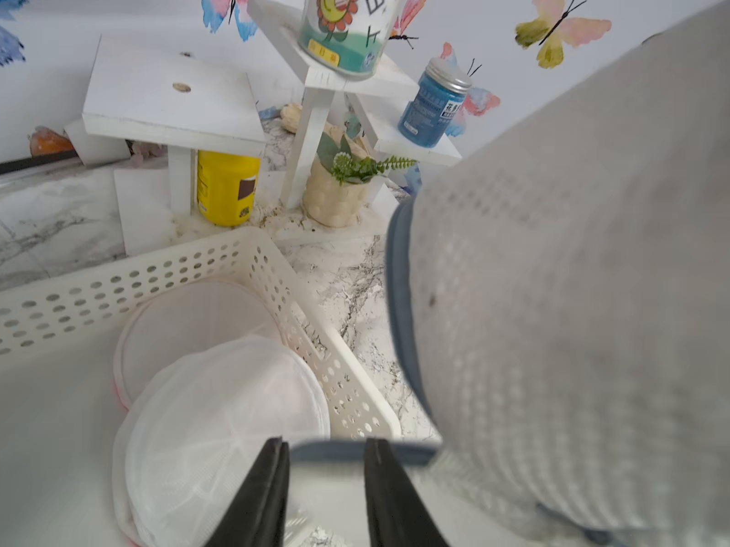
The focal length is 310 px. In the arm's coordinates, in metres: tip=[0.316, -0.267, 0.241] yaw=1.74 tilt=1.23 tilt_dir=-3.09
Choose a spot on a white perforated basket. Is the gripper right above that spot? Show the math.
White perforated basket: pixel (167, 280)
Spot straight below the gripper: (242, 529)
Gap right in the picture ≈ -0.111 m
Gap up in the picture ≈ 0.178 m
Picture right, in the arm's axes = (cos(yaw), sin(yaw)) = (cos(1.74), sin(1.74)) = (-0.168, 0.986)
Picture up, in the arm's axes = (-sin(yaw), cos(yaw)) = (-0.986, -0.168)
Move = gap right * picture right + gap up * picture up = -0.111 * (-0.168, 0.986) + 0.178 * (-0.986, -0.168) = (-0.157, -0.139) m
New position = tip + move = (0.316, -0.267) + (-0.157, -0.139) = (0.159, -0.406) m
Length of the move = sqrt((-0.157)^2 + (-0.139)^2) = 0.210 m
Lined up (within 0.02 m)? 0.210 >= 0.02, so no
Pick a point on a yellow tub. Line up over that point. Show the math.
Yellow tub: pixel (227, 188)
Spot straight below the gripper: (242, 529)
Gap right in the picture ≈ -0.080 m
Gap up in the picture ≈ 0.295 m
Picture right, in the arm's axes = (cos(yaw), sin(yaw)) = (cos(1.74), sin(1.74)) = (-0.168, 0.986)
Picture up, in the arm's axes = (-sin(yaw), cos(yaw)) = (-0.986, -0.168)
Move = gap right * picture right + gap up * picture up = -0.080 * (-0.168, 0.986) + 0.295 * (-0.986, -0.168) = (-0.277, -0.128) m
New position = tip + move = (0.316, -0.267) + (-0.277, -0.128) = (0.039, -0.395) m
Length of the move = sqrt((-0.277)^2 + (-0.128)^2) = 0.305 m
Lined up before the move (within 0.02 m)? 0.305 >= 0.02, so no
